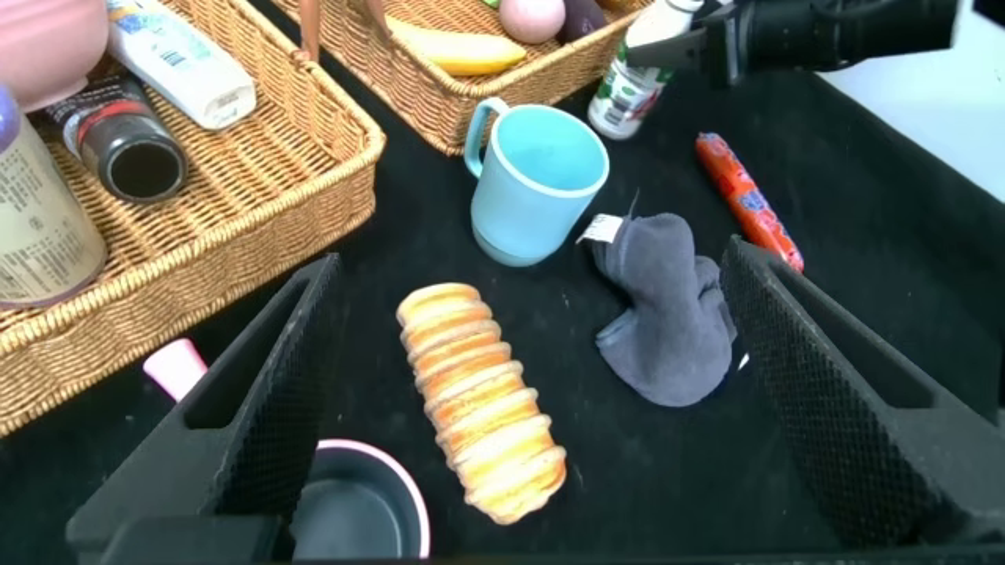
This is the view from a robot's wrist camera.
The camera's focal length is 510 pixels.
Would the cloth at 665,344 be cut away before the middle if you cropped the photo bit by bit from its right side?
Yes

If each half of the frame held a separate inventory, which half's inventory, right or left, would be missing the cloth at 665,344?
Left

